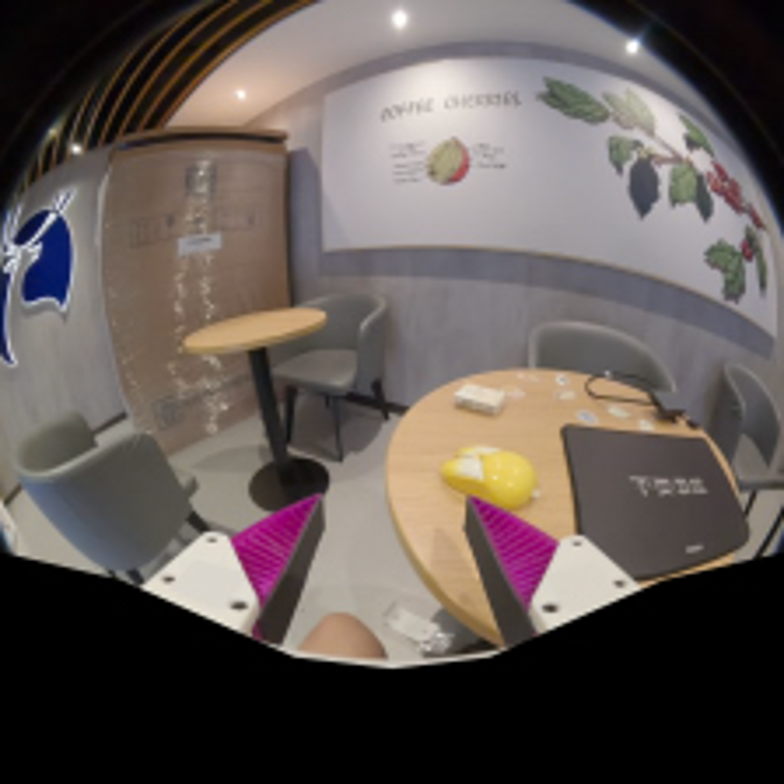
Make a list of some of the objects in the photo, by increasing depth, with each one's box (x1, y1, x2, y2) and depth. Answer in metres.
- yellow computer mouse: [441, 444, 536, 511]; 0.259 m
- white small box: [455, 385, 504, 416]; 0.431 m
- gray chair: [528, 322, 676, 392]; 1.068 m
- clear plastic wrapper: [102, 133, 290, 455]; 1.245 m
- gray chair: [270, 294, 388, 462]; 1.716 m

